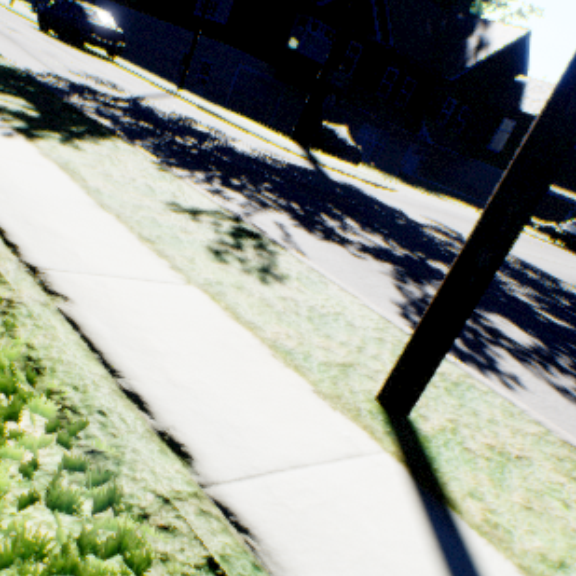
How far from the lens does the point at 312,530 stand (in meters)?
2.08

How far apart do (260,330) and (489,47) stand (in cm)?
4261

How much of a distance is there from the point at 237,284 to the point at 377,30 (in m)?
32.8

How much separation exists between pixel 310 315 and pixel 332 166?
1598cm

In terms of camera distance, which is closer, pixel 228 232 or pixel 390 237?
pixel 228 232

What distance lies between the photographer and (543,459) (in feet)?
12.2

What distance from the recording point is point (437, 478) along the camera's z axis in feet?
9.44

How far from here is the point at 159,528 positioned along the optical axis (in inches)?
70.8

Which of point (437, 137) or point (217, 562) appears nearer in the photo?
point (217, 562)

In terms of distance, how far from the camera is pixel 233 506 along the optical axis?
2012mm

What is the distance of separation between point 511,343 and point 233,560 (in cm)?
580

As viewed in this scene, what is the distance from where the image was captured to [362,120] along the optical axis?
3908cm

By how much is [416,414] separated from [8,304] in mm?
2324

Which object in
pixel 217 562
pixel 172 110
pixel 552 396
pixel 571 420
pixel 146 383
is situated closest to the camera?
pixel 217 562

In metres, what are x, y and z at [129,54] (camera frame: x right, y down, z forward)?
(-9.65, -13.53, 37.19)

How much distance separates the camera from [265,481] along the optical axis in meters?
2.24

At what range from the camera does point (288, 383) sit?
10.5 feet

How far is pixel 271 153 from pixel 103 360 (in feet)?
47.3

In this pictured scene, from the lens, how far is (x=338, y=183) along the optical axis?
641 inches

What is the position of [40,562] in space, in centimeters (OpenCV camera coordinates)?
(-71, 78, 154)

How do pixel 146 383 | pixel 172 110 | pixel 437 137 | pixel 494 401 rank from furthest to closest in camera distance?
pixel 437 137
pixel 172 110
pixel 494 401
pixel 146 383

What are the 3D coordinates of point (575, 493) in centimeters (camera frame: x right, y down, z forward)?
(159, 117, 343)

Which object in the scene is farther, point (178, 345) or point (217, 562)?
point (178, 345)
